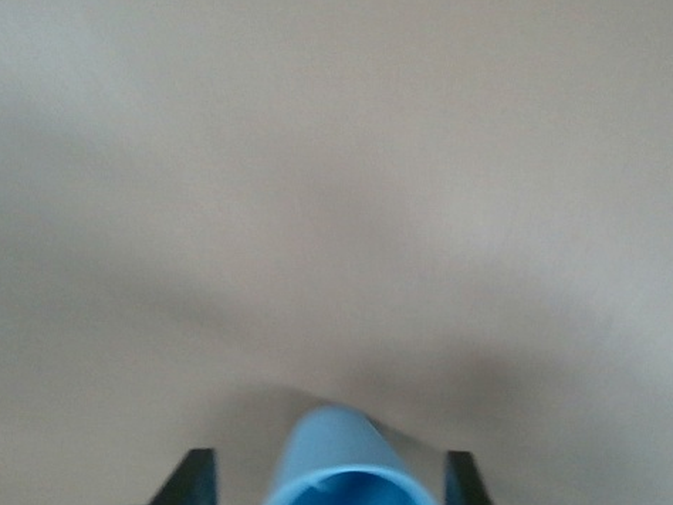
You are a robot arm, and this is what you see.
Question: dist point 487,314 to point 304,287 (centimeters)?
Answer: 11.0 centimeters.

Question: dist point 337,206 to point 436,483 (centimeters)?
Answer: 18.0 centimeters.

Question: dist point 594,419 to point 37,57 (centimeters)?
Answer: 38.1 centimeters.

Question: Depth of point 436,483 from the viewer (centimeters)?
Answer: 32.8 centimeters.

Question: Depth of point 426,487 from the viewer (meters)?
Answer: 0.328 meters.

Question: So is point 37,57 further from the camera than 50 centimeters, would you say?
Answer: No.

